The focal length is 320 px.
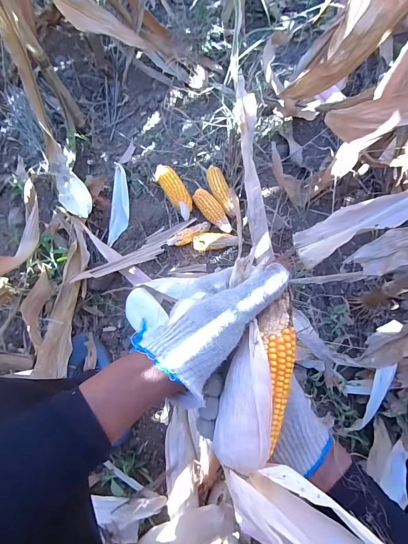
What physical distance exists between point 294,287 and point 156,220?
376 millimetres

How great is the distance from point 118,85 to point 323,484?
1166mm

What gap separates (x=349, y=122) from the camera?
0.39 m

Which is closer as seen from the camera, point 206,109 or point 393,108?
point 393,108

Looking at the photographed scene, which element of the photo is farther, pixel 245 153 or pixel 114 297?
pixel 114 297

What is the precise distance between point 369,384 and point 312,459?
0.44 m

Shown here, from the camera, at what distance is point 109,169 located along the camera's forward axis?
951 mm

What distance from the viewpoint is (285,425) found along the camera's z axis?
0.28 meters

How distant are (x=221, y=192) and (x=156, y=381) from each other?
63.1 cm

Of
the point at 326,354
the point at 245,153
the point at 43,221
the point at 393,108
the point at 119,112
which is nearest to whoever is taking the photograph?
the point at 393,108

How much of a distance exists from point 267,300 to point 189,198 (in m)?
0.57

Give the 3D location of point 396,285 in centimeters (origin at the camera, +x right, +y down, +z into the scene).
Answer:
(37.6, 2.6, 61.6)

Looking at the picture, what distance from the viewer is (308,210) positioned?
31.54 inches

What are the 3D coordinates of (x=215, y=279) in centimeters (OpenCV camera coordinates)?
(1.0, 0.6, 28.5)

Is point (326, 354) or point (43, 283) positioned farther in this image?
point (43, 283)

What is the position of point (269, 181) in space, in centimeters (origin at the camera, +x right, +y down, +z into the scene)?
(17.4, -23.9, 83.1)

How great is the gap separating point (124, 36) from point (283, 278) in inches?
26.42

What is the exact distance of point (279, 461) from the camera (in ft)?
0.91

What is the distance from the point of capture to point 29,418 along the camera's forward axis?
214mm

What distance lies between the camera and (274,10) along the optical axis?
103.8cm

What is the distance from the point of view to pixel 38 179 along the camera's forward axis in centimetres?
89.8

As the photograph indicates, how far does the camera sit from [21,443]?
205mm

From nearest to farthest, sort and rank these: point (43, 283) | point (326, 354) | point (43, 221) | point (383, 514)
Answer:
point (383, 514)
point (326, 354)
point (43, 283)
point (43, 221)
